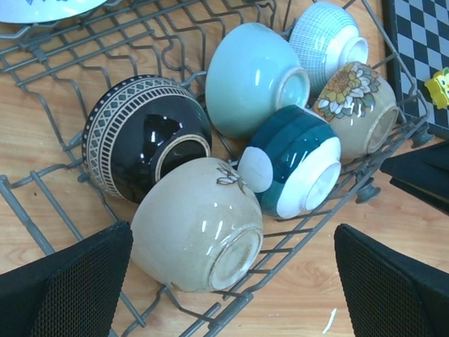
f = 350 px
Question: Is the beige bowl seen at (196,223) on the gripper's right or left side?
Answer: left

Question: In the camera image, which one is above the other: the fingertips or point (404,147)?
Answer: point (404,147)

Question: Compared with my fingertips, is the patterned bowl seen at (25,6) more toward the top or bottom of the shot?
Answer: top

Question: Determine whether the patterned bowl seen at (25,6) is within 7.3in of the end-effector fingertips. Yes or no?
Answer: no

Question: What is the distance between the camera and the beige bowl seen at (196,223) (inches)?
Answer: 9.7in

